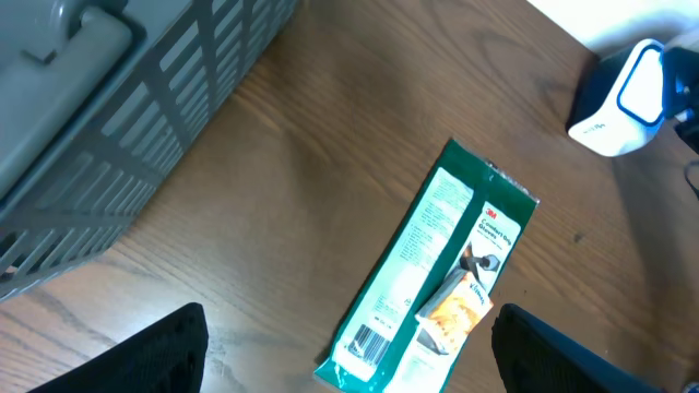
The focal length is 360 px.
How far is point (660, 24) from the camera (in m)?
0.448
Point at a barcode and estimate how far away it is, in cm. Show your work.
Location: (367, 348)
Edge pixels: (354, 337), (384, 355)
Size in pixels = √((384 − 354)² + (355 − 337)²) = 35 px
True size ≈ 3.7 cm
Distance = focal length × true size ÷ size in pixels = 360 × 3.7 ÷ 35 = 38.1 cm
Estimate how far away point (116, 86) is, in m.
0.124
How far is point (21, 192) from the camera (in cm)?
11.3
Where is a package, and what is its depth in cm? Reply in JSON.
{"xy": [457, 235], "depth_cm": 40.3}
